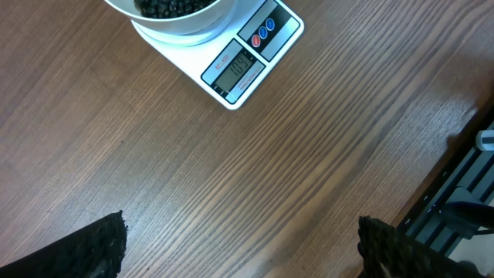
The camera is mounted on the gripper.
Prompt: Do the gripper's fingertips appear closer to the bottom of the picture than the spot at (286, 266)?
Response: No.

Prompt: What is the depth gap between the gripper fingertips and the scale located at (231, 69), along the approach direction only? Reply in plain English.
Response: I'd say 25.4 centimetres.

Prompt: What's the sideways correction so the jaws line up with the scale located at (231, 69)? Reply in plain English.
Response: From here, 2.1 centimetres to the left.

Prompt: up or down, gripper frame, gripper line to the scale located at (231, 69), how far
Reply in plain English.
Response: You need 1.2 centimetres up.

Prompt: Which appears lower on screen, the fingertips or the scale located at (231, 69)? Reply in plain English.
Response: In the photo, the fingertips appear lower than the scale located at (231, 69).

